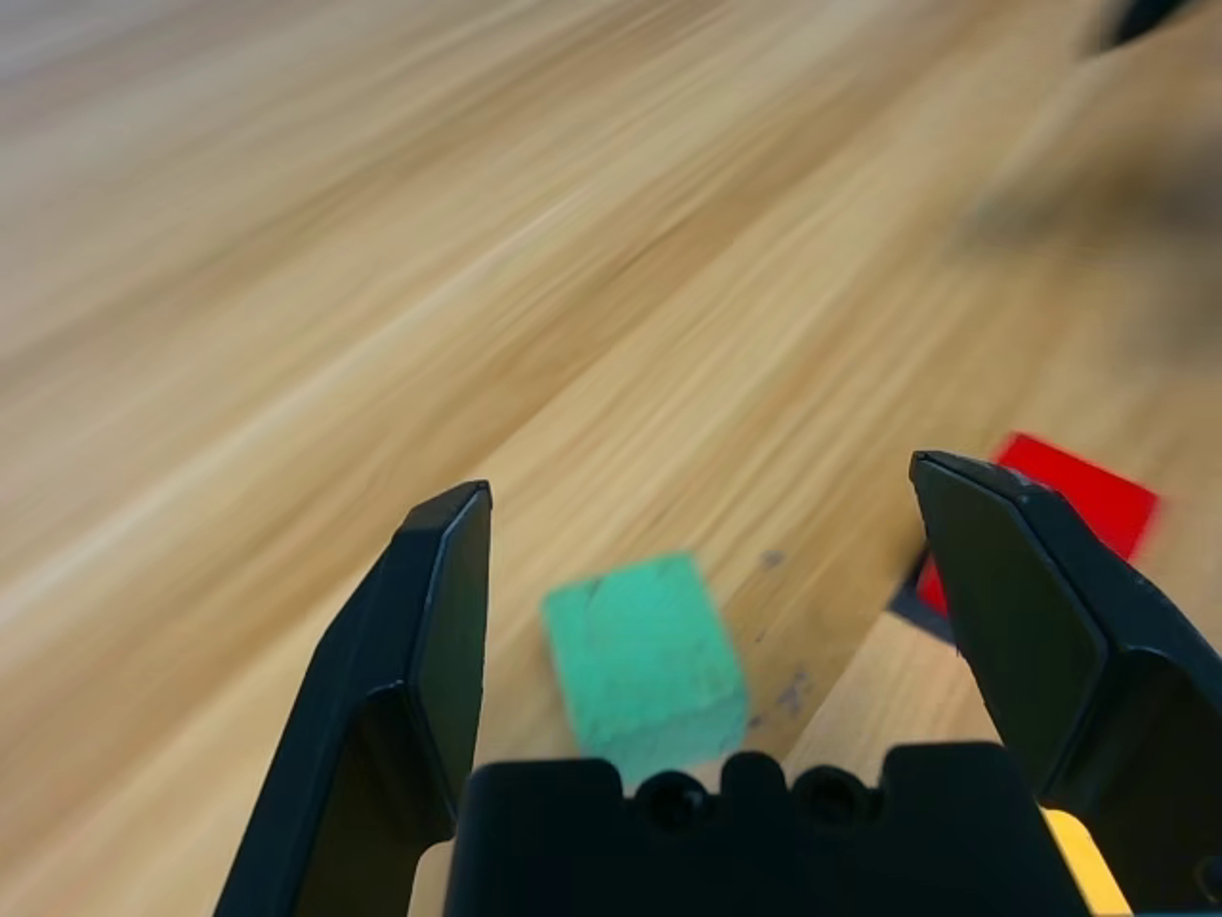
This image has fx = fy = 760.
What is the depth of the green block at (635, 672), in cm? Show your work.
Real span ≈ 4.0 cm
Endpoints: (562, 696), (731, 643)
Span in pixels = √((731 − 562)² + (696 − 643)²) = 177 px
Depth = focal length × real span / span in pixels = 760 × 4.0 / 177 = 17.2 cm
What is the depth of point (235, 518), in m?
0.259
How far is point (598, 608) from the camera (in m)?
0.182
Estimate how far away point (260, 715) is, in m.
0.212
